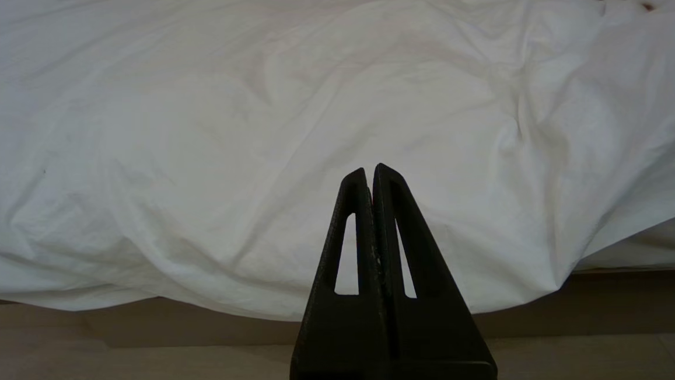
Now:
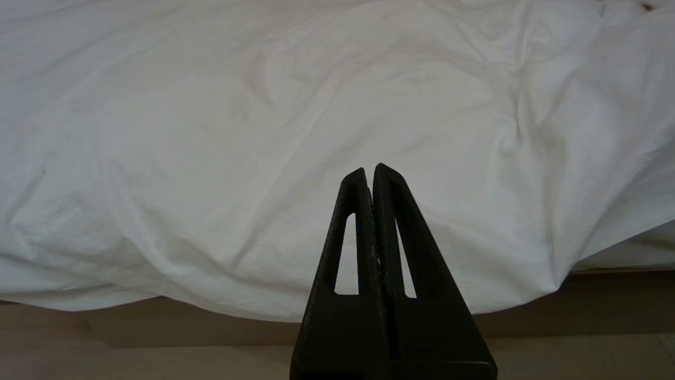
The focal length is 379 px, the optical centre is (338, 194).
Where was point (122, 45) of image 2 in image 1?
[122, 45]
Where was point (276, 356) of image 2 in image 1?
[276, 356]
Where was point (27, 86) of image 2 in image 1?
[27, 85]
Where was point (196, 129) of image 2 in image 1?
[196, 129]
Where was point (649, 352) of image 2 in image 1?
[650, 352]
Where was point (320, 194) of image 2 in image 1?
[321, 194]
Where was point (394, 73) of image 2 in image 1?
[394, 73]
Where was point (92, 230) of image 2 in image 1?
[92, 230]
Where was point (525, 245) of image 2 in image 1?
[526, 244]
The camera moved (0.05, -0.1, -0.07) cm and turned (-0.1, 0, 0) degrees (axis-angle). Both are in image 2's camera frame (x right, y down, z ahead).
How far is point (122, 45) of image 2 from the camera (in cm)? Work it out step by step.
In image 1: (122, 45)
Lens distortion: small
Corrected for the turn = (122, 45) rotated by (0.1, 0, 0) degrees = (122, 44)
Disparity in y = 44 - 45 = -1 px, too small to triangulate
Estimated depth ~ 61.2 cm
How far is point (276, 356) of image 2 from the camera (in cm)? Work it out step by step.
In image 1: (276, 356)
Lens distortion: small
Corrected for the turn = (276, 356) rotated by (0.1, 0, 0) degrees = (276, 355)
Disparity in y = 355 - 356 = -1 px, too small to triangulate
Estimated depth ~ 78.7 cm
